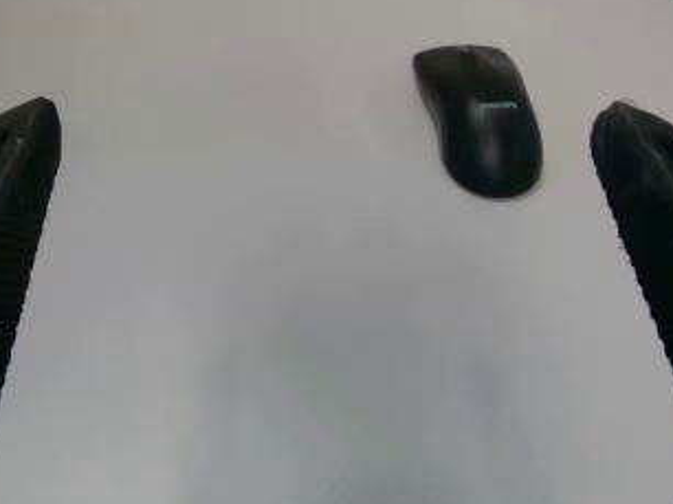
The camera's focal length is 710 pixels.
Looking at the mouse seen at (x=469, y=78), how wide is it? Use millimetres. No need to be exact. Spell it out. fifty-one millimetres
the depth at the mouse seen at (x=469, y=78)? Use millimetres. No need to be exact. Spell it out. four hundred one millimetres
